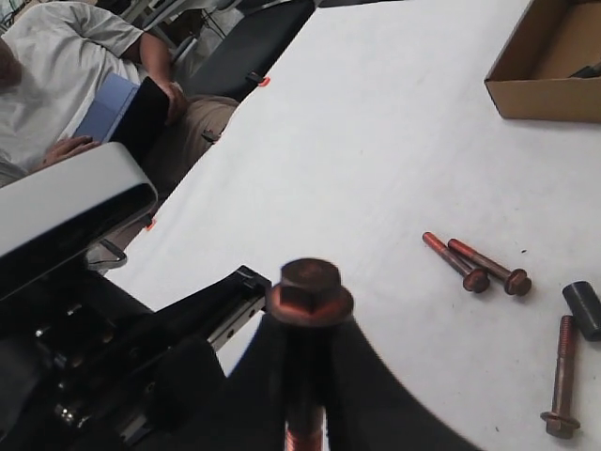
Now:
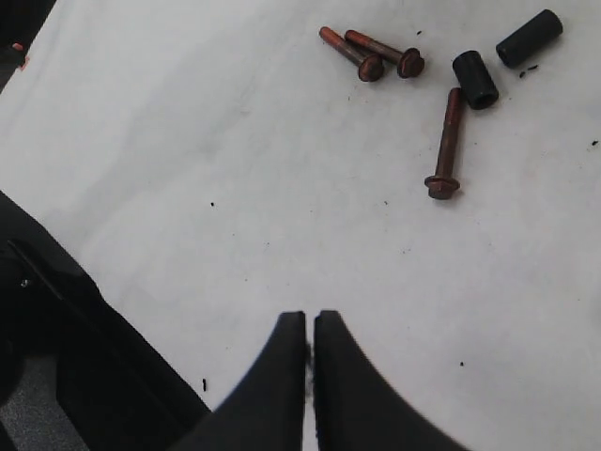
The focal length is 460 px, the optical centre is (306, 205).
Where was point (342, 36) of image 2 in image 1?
[445, 243]
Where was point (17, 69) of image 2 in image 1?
[143, 228]
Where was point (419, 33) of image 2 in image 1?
[523, 251]
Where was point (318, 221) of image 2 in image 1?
hidden
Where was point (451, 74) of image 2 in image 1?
[560, 300]
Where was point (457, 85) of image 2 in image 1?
[569, 312]
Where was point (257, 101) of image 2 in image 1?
[359, 292]
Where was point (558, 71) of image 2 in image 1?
out of view
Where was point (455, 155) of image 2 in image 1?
[572, 387]
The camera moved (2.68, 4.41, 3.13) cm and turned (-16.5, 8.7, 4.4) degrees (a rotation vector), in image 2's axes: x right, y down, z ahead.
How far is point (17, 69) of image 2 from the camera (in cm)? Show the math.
Match in image 1: (143, 228)
Lens distortion: small
With the camera's turn undone = (143, 228) rotated by (16.5, -8.7, -4.4) degrees = (51, 107)
Disparity in y = 107 - 69 = 38 px
Pixels from centre = 107 - 205 = -98 px
Depth = (focal length * move down - pixels from centre * move ahead) / disparity = (460 * 4.41 - (-98) * 3.13) / 38 = (2028.6 - (-306.74)) / 38 = 2335.34 / 38 = 61.5 cm
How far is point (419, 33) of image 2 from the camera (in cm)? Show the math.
Match in image 1: (523, 251)
Lens distortion: small
With the camera's turn undone = (523, 251) rotated by (16.5, -8.7, -4.4) degrees = (443, 105)
Disparity in y = 105 - 33 = 72 px
Pixels from centre = 105 - 205 = -100 px
Depth = (focal length * move down - pixels from centre * move ahead) / disparity = (460 * 4.41 - (-100) * 3.13) / 72 = (2028.6 - (-313)) / 72 = 2341.6 / 72 = 32.5 cm
